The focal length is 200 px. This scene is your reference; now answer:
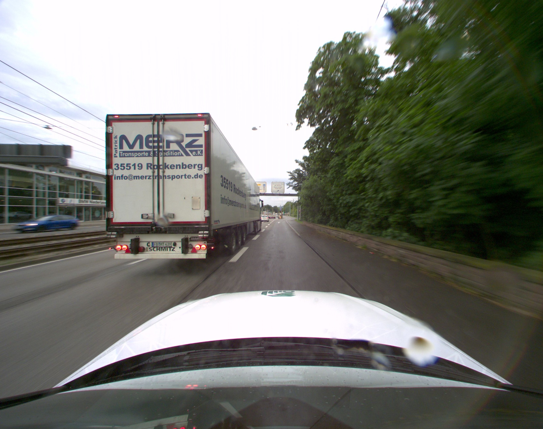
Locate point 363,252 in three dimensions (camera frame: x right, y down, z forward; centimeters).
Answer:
(329, 142, 754)

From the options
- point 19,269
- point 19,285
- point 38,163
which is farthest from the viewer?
point 38,163

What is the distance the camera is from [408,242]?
6.05m

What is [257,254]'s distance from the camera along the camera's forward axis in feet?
25.7

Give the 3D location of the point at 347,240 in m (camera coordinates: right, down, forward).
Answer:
(3.71, 1.36, 10.38)

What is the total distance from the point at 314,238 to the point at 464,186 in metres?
8.05

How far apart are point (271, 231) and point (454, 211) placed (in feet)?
48.9

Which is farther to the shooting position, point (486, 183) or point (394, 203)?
point (394, 203)

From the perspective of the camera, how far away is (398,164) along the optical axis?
6.12 metres

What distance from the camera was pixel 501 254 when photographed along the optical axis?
15.8 ft

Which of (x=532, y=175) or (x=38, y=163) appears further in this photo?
(x=38, y=163)

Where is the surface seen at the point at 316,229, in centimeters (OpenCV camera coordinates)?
(375, 144, 1852)

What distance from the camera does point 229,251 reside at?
729cm

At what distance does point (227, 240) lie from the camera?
6.81 meters

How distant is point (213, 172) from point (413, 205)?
637 cm

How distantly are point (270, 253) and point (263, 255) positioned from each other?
448 mm

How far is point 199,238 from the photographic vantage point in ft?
14.2

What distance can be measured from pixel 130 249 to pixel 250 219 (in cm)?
788

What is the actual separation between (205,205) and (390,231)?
6.72 m

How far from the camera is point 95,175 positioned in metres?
33.8

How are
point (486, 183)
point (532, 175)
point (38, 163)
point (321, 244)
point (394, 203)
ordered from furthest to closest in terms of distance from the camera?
point (38, 163), point (321, 244), point (394, 203), point (486, 183), point (532, 175)

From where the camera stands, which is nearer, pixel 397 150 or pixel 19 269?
pixel 397 150

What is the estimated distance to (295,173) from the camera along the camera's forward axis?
96.4 feet
